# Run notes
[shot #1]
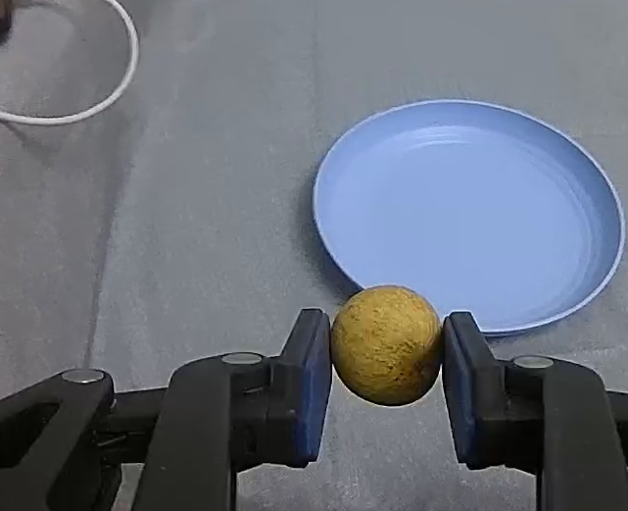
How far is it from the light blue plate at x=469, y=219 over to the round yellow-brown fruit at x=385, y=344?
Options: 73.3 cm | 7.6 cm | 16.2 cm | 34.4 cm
34.4 cm
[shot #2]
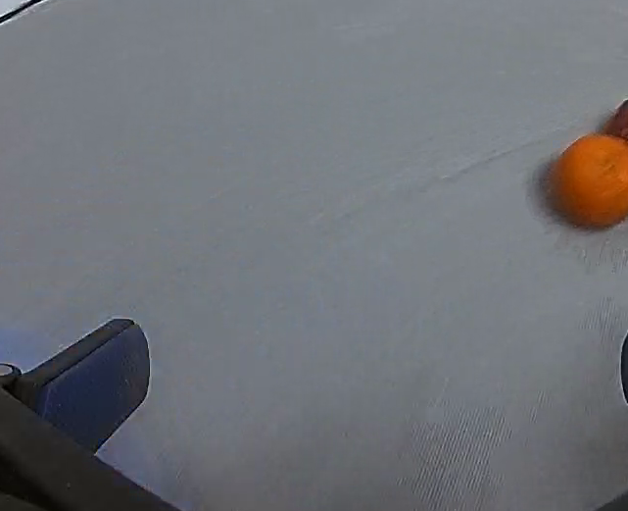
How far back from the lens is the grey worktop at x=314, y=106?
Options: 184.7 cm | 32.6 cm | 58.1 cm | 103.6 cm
32.6 cm
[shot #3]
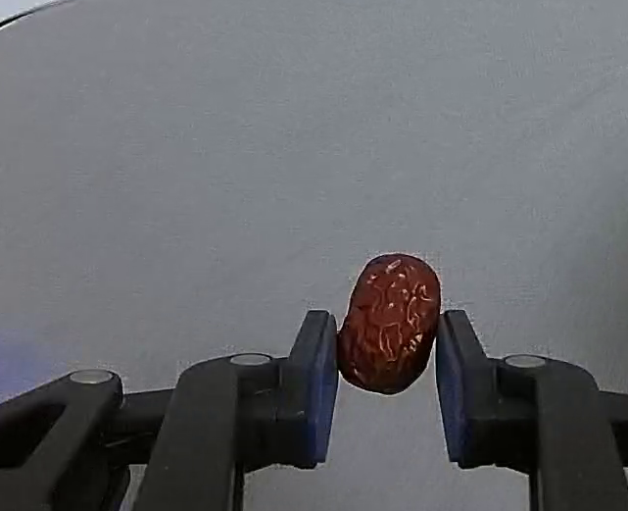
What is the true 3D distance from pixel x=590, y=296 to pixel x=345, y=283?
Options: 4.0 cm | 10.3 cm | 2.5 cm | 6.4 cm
10.3 cm
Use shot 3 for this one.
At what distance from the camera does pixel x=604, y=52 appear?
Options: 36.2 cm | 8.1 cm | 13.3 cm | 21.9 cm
36.2 cm
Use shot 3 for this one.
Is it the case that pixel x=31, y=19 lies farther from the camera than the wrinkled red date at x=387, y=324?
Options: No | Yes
Yes
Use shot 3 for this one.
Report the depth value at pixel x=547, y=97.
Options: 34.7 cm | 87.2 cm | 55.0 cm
34.7 cm
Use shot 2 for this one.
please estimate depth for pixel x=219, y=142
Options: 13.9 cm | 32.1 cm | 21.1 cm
32.1 cm
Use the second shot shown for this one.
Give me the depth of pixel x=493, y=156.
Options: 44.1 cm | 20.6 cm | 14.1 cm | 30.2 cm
30.2 cm
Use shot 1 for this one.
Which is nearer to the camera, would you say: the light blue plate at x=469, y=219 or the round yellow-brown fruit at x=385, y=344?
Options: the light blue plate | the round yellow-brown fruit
the round yellow-brown fruit
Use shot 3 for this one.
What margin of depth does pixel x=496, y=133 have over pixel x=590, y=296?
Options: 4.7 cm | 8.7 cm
4.7 cm
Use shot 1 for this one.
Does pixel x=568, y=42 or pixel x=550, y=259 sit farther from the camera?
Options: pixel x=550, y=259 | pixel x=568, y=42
pixel x=568, y=42
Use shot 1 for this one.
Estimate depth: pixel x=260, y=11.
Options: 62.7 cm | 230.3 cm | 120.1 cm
62.7 cm
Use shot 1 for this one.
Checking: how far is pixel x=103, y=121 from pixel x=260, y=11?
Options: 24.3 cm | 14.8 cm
24.3 cm
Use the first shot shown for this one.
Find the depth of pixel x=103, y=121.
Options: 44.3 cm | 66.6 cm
44.3 cm
